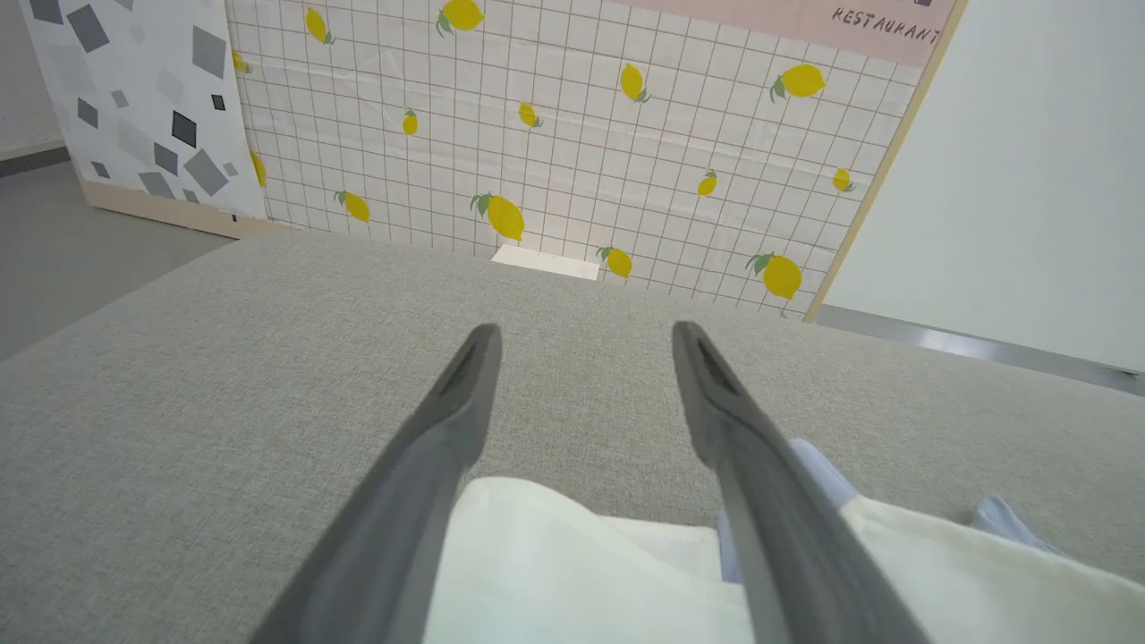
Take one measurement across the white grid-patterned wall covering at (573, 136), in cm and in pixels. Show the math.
Real size ~ 125.7 cm
Opposite edges: (238, 74), (866, 191)
Size in the image = sqrt((866 - 238)**2 + (191 - 74)**2) = 639 px
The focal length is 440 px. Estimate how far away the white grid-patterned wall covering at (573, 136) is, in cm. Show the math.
Distance = focal length * real size / size in the image = 440 * 125.7 / 639 = 86.6 cm
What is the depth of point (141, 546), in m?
0.170
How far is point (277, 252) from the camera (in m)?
0.400
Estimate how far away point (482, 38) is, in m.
0.776
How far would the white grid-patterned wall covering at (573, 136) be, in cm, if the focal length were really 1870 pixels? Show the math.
Distance = focal length * real size / size in the image = 1870 * 125.7 / 639 = 367.9 cm
